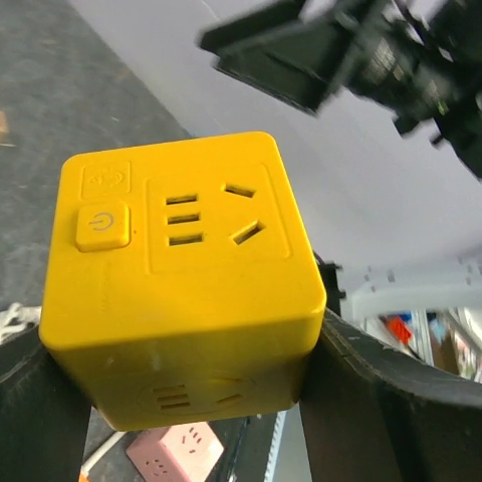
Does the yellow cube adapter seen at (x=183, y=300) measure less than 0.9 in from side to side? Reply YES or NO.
NO
